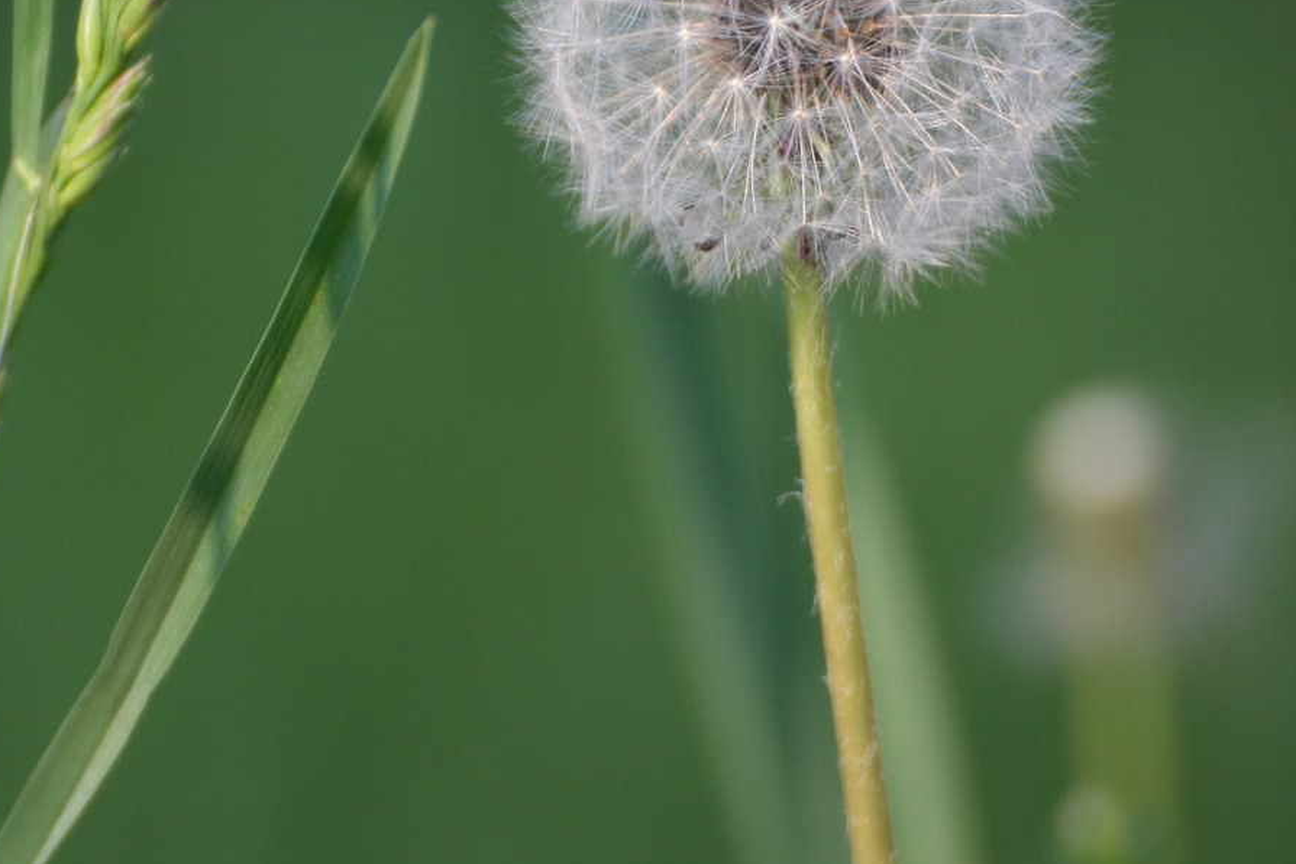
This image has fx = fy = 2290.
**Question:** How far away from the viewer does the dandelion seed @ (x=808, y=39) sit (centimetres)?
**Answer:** Roughly 16.5 centimetres

